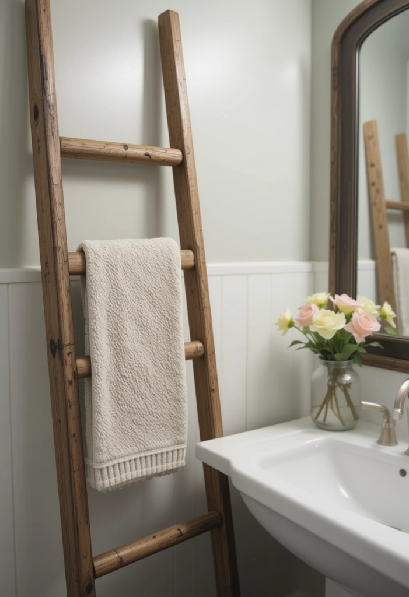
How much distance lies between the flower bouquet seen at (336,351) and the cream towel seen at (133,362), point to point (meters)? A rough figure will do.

around 0.5 metres

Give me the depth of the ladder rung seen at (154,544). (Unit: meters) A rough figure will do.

around 1.6 metres

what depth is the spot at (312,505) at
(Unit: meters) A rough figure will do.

around 1.4 metres

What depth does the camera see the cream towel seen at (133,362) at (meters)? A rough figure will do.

around 1.6 metres

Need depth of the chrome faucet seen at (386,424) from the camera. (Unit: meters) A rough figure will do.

around 1.7 metres

